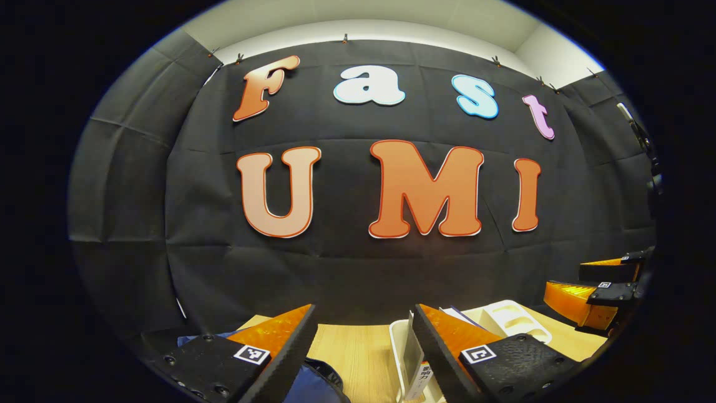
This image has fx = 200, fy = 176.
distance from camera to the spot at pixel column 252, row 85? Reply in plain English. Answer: The photo places the spot at pixel column 252, row 85 at a depth of 62.2 cm.
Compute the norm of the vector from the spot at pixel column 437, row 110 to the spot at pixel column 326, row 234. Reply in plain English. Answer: Measured in 3D, the distance from the spot at pixel column 437, row 110 to the spot at pixel column 326, row 234 is 61.1 cm.
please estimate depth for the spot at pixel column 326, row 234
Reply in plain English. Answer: In camera coordinates, the spot at pixel column 326, row 234 has a depth of 60.8 cm.
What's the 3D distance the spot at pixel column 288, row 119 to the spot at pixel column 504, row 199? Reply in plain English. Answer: distance from the spot at pixel column 288, row 119 to the spot at pixel column 504, row 199 is roughly 84.6 cm
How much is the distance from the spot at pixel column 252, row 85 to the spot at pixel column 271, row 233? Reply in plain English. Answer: The segment joining the spot at pixel column 252, row 85 and the spot at pixel column 271, row 233 has a length of 70.5 cm.
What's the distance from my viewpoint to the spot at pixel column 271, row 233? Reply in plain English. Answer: The z-distance from the camera to the spot at pixel column 271, row 233 is 62.9 cm.
